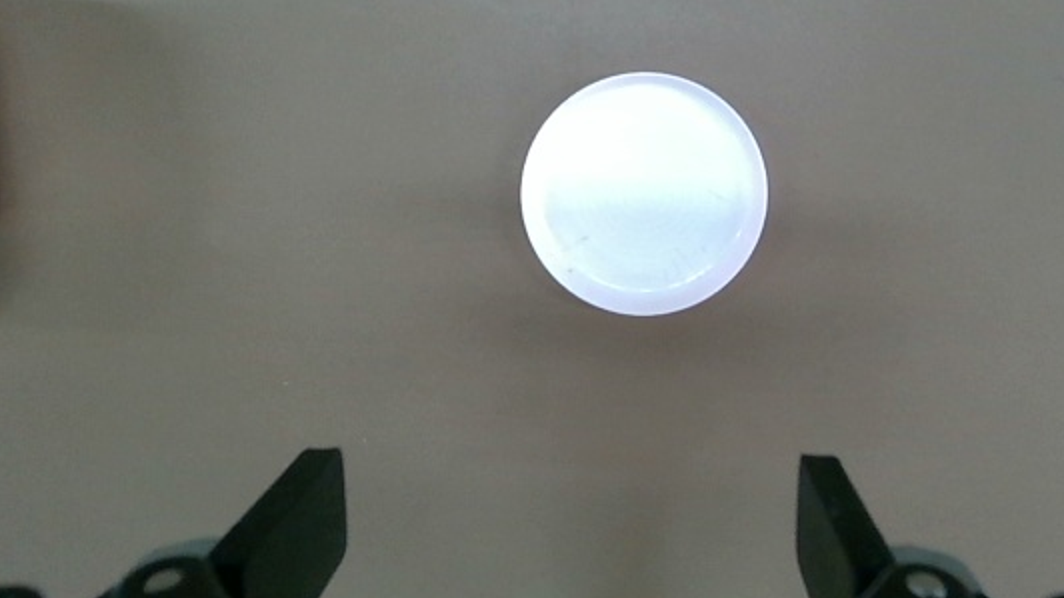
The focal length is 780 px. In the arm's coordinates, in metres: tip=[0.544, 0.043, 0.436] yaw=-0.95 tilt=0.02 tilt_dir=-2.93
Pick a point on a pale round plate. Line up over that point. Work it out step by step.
Pale round plate: at (643, 195)
Spot straight below the gripper: (614, 191)
Error right in the picture ≈ 0.022 m
Error up in the picture ≈ -0.003 m
Picture right, in the arm's axes = (cos(yaw), sin(yaw)) = (cos(-0.95), sin(-0.95)) = (0.582, -0.813)
Picture up, in the arm's axes = (-sin(yaw), cos(yaw)) = (0.813, 0.582)
Move = error right · picture right + error up · picture up = 0.022 · (0.582, -0.813) + (-0.003) · (0.813, 0.582) = (0.010, -0.020) m
Goal = tip + move = (0.544, 0.043) + (0.010, -0.020) = (0.554, 0.023) m
Distance to move = √(0.010² + (-0.020)²) = 0.022 m
Lined up before moving (within 0.02 m)? 0.022 ≥ 0.02, so no
